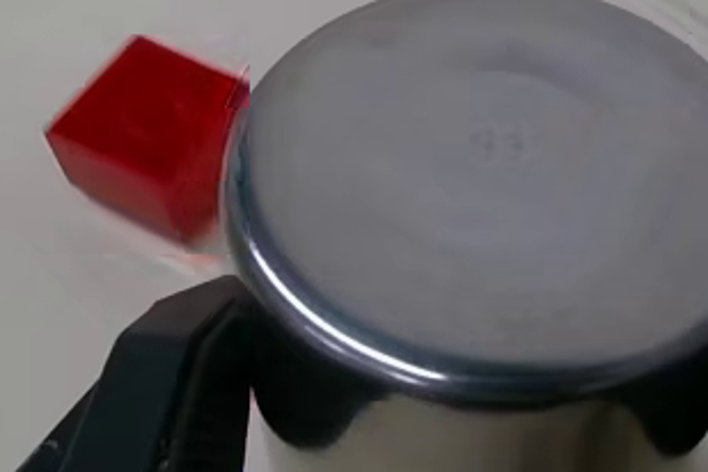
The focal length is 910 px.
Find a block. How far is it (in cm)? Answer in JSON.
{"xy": [145, 136], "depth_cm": 18.9}
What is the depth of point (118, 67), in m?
0.198
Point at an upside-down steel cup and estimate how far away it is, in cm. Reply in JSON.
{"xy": [493, 266], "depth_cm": 7.5}
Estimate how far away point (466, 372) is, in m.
0.069
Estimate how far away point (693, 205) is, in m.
0.080
